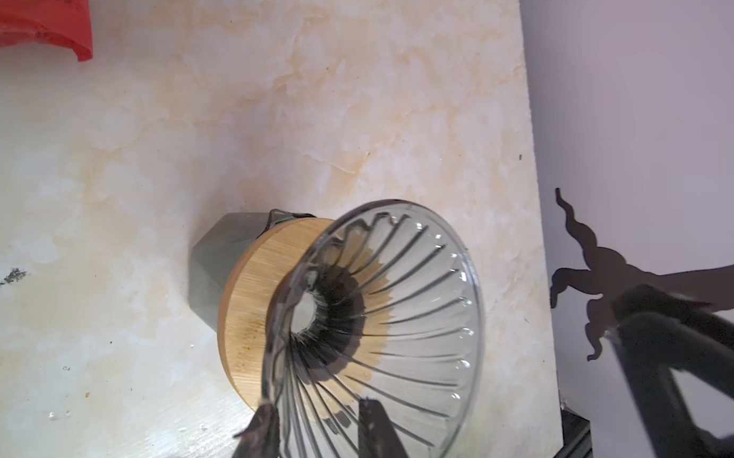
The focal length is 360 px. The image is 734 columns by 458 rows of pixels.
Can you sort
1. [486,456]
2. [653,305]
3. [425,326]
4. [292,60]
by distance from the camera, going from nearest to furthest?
[653,305]
[425,326]
[292,60]
[486,456]

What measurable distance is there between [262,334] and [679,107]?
54.0 centimetres

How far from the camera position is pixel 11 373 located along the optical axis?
17.5 centimetres

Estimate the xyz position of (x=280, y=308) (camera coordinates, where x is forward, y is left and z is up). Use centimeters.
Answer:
(10.8, 2.8, -2.3)

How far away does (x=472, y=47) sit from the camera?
1.445 feet

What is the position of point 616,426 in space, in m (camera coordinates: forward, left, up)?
(0.607, -0.370, -0.281)

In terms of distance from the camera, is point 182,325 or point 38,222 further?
point 182,325

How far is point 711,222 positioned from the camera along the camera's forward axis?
475mm

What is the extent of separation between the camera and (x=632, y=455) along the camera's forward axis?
600 mm

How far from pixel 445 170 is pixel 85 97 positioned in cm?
33.5

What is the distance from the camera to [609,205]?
54.5 centimetres

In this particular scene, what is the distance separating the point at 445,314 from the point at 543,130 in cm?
49.6

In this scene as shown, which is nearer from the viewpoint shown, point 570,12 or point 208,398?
point 208,398

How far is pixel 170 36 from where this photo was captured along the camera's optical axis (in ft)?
0.743

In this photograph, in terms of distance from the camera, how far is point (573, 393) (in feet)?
2.114

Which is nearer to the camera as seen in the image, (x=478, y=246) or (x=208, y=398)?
(x=208, y=398)

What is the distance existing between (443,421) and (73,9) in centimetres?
26.5

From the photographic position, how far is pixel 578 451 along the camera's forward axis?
611 mm

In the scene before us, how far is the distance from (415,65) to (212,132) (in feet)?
0.746

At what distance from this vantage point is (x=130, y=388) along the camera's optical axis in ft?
0.703

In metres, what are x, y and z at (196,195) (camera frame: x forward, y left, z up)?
(0.239, 0.123, 0.023)

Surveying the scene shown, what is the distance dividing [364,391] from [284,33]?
10.11 inches

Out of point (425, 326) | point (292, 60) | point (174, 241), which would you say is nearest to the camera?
point (425, 326)
